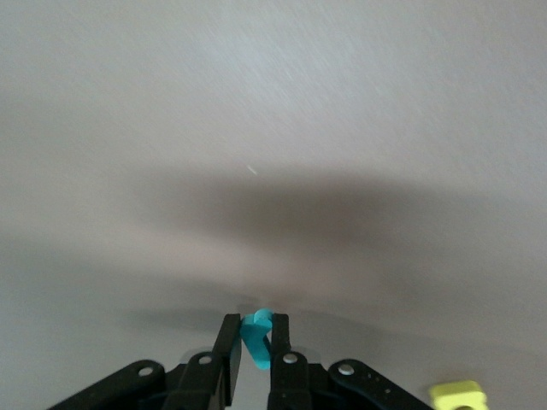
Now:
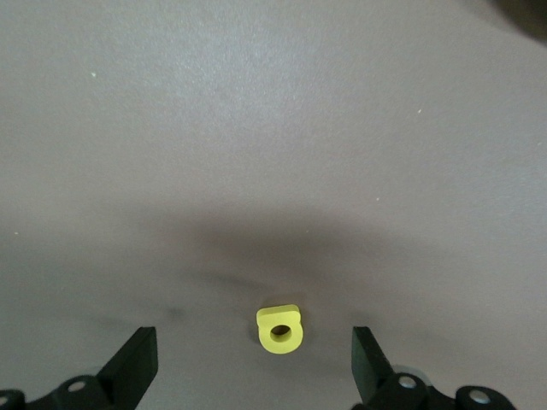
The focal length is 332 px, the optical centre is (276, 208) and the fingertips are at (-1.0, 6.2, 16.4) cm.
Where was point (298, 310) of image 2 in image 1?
[479, 390]
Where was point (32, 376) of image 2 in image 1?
out of view
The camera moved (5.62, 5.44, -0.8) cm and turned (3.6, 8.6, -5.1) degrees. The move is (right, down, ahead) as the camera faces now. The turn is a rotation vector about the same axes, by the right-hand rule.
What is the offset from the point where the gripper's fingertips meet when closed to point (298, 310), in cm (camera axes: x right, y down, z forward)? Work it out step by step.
In image 1: (479, 390)
Lens distortion: small
With the camera's turn undone = (479, 390) rotated by (-3.6, -8.6, 5.1) degrees = (405, 418)
Disparity in y = 418 - 310 = 108 px
Pixels from centre = 418 - 208 = 210 px
Depth = (focal length * move down - pixels from centre * move ahead) / disparity = (332 * 5.44 - 210 * (-0.8)) / 108 = (1806.08 - (-168)) / 108 = 1974.08 / 108 = 18.3 cm
Right of the camera = (x - centre x) * depth / focal length = (298 - 276) * 18.3 / 332 = 1.2 cm
Down from the camera = (y - centre y) * depth / focal length = (310 - 208) * 18.3 / 332 = 5.6 cm
Offset = (right, down, depth) - fingertips = (1.2, 5.6, 18.3) - (-1.0, 6.2, 16.4) = (2.2, -0.6, 1.9) cm
If I closed now, would that point be between the fingertips? no
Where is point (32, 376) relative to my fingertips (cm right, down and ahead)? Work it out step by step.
In image 1: out of view, so can't triangulate
Depth: about 18.4 cm
Right of the camera = (x - centre x) * depth / focal length = (32 - 276) * 18.4 / 332 = -13.5 cm
Down from the camera = (y - centre y) * depth / focal length = (376 - 208) * 18.4 / 332 = 9.3 cm
Offset = (right, down, depth) - fingertips = (-13.5, 9.3, 18.4) - (-1.0, 6.2, 16.4) = (-12.5, 3.1, 2.0) cm
If I closed now, would that point be between the fingertips? no
